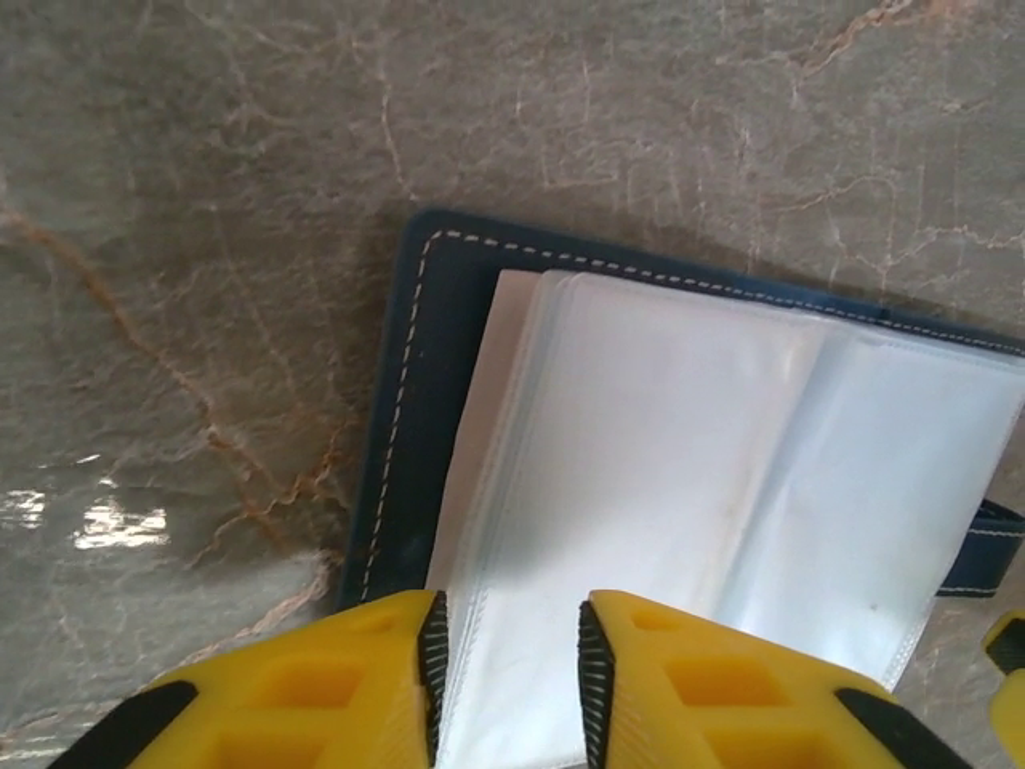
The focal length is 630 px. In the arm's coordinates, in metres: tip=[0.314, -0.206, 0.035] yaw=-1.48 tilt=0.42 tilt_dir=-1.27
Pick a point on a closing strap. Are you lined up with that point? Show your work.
Closing strap: pixel (995, 537)
Where the gripper would land: (487, 577)
Gap right in the picture: about 0.132 m
Gap up in the picture: about -0.028 m, after correcting for the viewing angle (in raw pixels, the point is above the landing spot)
Picture right, in the arm's axes = (cos(yaw), sin(yaw)) = (cos(-1.48), sin(-1.48)) = (0.091, -0.996)
Picture up, in the arm's axes = (-sin(yaw), cos(yaw)) = (0.996, 0.091)
Move = gap right * picture right + gap up * picture up = 0.132 * (0.091, -0.996) + (-0.028) * (0.996, 0.091) = (-0.016, -0.134) m
Goal = tip + move = (0.314, -0.206) + (-0.016, -0.134) = (0.298, -0.340) m
Distance to move = sqrt((-0.016)^2 + (-0.134)^2) = 0.135 m
Lined up (within 0.02 m)? 0.135 >= 0.02, so no
